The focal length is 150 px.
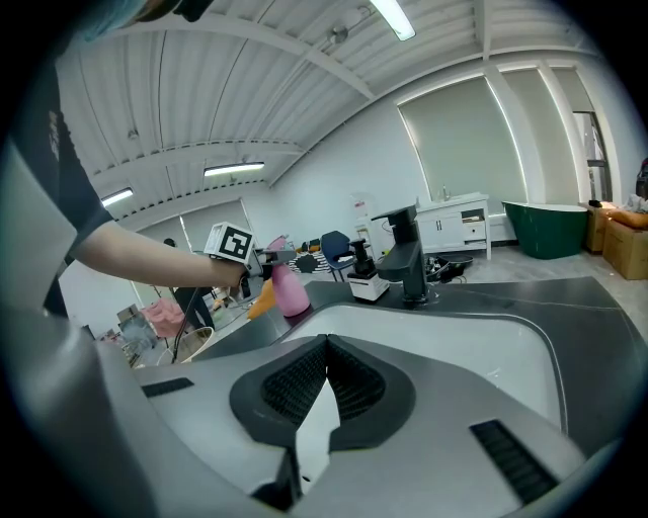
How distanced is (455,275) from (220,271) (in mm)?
2039

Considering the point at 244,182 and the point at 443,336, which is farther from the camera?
the point at 244,182

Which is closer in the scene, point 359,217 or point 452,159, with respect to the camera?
point 452,159

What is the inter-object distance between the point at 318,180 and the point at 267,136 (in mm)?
1486

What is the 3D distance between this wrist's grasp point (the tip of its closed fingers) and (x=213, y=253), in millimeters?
242

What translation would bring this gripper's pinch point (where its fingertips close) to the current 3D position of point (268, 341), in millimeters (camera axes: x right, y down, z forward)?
(-133, 144, 224)

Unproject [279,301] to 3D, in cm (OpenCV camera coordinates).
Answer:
(-12.9, 11.6, 40.0)

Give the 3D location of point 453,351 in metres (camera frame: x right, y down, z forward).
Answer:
(0.207, 0.151, 0.185)

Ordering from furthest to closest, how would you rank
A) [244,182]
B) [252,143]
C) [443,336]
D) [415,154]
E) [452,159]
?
1. [244,182]
2. [252,143]
3. [415,154]
4. [452,159]
5. [443,336]

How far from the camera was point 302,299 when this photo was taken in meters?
0.41

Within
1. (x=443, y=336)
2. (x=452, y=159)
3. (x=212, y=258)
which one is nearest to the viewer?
(x=443, y=336)

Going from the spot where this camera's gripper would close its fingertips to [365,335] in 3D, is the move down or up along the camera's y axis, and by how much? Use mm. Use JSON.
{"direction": "down", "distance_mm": 113}

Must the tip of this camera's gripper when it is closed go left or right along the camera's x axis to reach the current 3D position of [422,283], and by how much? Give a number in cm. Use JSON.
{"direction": "right", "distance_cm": 19.6}

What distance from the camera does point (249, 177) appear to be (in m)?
3.80

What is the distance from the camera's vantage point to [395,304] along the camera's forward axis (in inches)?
12.05

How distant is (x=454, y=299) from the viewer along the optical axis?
248mm

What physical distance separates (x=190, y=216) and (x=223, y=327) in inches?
122.10

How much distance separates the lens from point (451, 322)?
21.9 cm

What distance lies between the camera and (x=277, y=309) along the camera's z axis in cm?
47.6

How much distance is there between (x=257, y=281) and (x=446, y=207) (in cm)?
220.7

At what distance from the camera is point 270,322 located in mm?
414

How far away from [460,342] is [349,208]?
10.530 ft

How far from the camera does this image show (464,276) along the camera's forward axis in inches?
53.83

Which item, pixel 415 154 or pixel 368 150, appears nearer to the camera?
pixel 415 154

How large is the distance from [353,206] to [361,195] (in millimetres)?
304

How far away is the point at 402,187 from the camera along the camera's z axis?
230.7 centimetres

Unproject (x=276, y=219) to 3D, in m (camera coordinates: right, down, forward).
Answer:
(-1.646, -1.346, 4.795)
